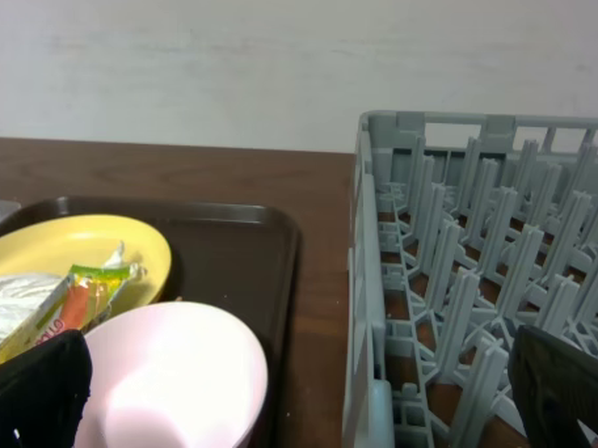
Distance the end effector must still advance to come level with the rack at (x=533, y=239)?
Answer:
The forward offset of the rack at (x=533, y=239) from the gripper's fingertips along the gripper's axis is 17.3 cm.
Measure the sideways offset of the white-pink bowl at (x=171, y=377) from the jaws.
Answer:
The left/right gap between the gripper fingers and the white-pink bowl at (x=171, y=377) measures 7.6 cm left.
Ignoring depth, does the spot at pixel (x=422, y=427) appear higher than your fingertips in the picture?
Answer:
No.
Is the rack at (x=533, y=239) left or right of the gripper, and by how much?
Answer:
Lining my fingers up with the rack at (x=533, y=239) takes a sideways move of 15.7 cm right.
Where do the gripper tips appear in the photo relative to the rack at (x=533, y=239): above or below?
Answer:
The gripper tips appear below the rack at (x=533, y=239) in the photo.
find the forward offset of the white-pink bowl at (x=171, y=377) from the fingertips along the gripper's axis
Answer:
The axial distance from the jaws to the white-pink bowl at (x=171, y=377) is 12.5 cm.
